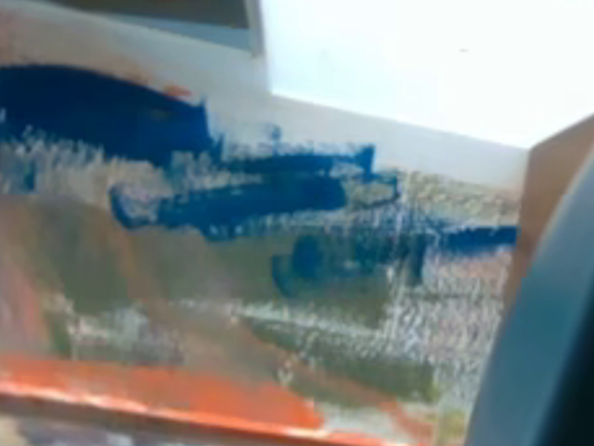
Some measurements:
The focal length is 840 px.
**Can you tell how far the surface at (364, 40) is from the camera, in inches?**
~31.6 inches

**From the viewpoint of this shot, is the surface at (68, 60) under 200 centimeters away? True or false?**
true

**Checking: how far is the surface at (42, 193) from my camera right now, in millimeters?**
~1090 millimeters

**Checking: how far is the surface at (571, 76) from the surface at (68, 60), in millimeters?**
~626 millimeters

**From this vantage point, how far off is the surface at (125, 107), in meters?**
~1.097 meters

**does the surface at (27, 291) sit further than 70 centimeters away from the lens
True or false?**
true

